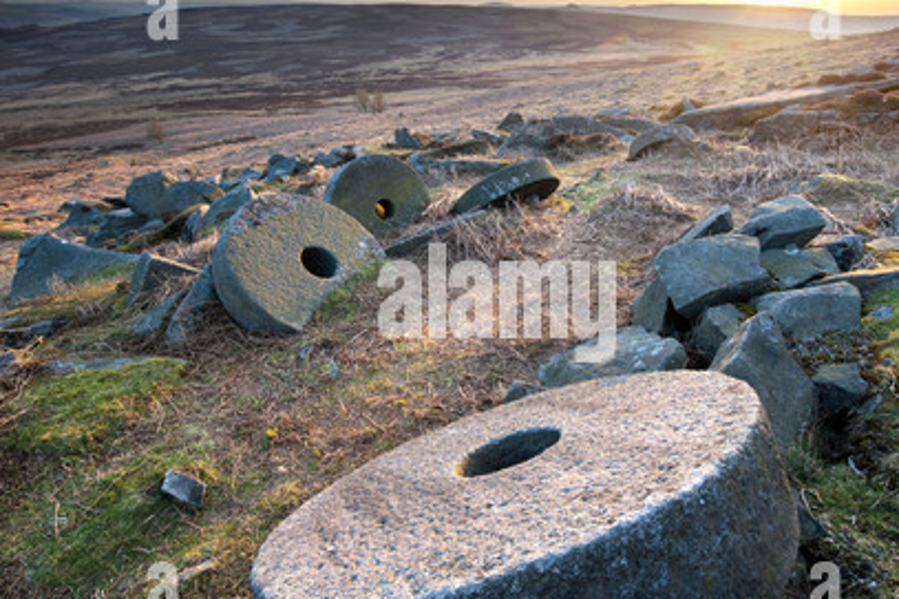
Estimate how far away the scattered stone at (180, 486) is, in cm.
322.3
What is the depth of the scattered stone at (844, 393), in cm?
299.3
